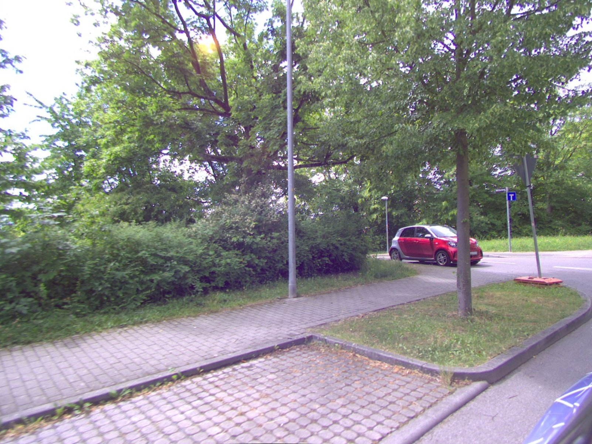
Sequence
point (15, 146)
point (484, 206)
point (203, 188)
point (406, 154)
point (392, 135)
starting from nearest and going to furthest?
point (392, 135), point (406, 154), point (15, 146), point (203, 188), point (484, 206)

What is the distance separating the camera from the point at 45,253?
16.9 feet

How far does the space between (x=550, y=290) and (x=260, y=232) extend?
6.07m

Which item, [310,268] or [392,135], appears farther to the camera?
[310,268]

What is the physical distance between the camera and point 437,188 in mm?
28295

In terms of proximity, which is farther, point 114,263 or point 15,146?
point 15,146

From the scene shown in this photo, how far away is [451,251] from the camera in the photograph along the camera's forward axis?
43.4 ft

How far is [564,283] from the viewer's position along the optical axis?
8278mm

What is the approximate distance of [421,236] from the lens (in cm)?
1462

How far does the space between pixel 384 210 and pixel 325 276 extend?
68.2ft

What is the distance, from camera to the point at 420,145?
5864 millimetres

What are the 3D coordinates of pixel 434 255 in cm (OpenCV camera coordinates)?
(515, 121, 1403)

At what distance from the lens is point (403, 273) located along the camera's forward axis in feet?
32.5

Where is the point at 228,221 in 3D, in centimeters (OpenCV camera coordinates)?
(-148, 0, 790)

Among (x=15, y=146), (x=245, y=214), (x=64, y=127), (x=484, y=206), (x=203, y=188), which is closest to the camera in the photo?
(x=15, y=146)

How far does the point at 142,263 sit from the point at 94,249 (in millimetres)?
806

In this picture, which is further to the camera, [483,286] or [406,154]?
[483,286]

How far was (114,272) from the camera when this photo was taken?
5621 millimetres

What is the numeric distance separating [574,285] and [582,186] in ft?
78.3

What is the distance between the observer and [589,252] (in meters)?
16.4

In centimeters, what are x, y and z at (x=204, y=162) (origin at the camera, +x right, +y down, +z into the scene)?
(-642, -401, 2526)

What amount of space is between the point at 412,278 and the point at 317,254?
2395mm

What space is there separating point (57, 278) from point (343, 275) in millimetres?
6107
